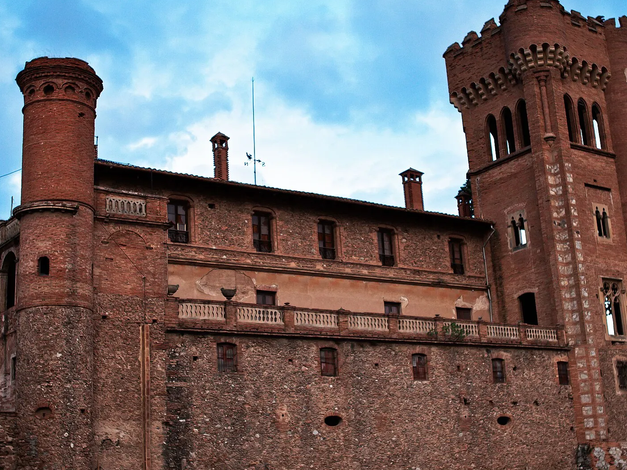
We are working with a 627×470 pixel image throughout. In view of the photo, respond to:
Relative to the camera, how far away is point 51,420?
2540 centimetres

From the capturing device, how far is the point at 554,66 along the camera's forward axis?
4056 cm

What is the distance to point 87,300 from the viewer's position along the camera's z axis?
27.0 meters

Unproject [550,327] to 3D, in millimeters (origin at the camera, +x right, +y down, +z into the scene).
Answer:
(9512, 3711, 37579)

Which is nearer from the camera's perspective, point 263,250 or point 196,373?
point 196,373

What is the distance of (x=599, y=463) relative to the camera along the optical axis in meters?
35.8

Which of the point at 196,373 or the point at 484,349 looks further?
the point at 484,349

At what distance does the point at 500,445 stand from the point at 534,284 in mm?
7792

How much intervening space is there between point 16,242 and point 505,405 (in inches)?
732

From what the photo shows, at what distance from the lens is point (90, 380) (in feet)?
87.0

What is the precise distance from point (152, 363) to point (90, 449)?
3180 mm

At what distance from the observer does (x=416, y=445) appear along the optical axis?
3227 cm

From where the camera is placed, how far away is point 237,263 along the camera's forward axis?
109ft

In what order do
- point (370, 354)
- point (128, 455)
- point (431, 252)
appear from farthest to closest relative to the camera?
point (431, 252) > point (370, 354) > point (128, 455)

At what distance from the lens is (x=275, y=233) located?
3485cm

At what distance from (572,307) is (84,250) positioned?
20225mm

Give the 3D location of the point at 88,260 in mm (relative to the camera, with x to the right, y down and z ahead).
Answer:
(-6723, 758, 27490)

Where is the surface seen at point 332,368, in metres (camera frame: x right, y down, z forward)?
(0.64, 4.52, 31.38)

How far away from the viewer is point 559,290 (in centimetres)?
3796

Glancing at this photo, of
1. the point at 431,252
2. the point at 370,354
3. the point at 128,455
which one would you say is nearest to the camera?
the point at 128,455

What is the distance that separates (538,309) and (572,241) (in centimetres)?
316

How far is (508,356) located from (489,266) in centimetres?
619

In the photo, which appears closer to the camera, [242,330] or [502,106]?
[242,330]
